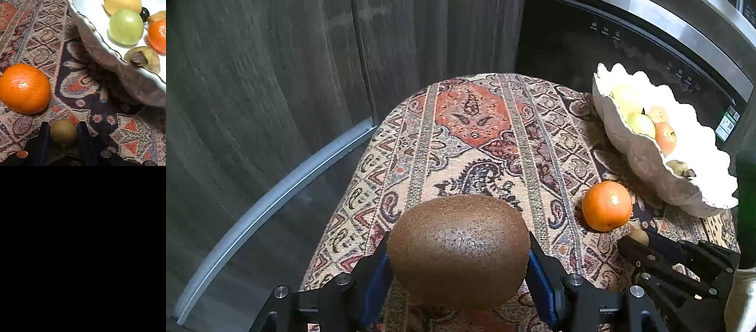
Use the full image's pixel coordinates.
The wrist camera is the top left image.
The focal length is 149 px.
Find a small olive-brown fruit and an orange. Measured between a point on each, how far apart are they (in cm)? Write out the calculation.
Small olive-brown fruit: at (64, 134), depth: about 10.8 cm
Orange: at (23, 88), depth: about 10.7 cm
Offset in the image plane: about 4.5 cm
Depth offset = 10.8 - 10.7 = 0.1 cm
Distance = sqrt(offset in the image plane^2 + depth offset^2) = sqrt(4.5^2 + 0.1^2) = 4.5 cm
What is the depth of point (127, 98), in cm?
14.7
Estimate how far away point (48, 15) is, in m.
0.231
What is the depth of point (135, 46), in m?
0.180
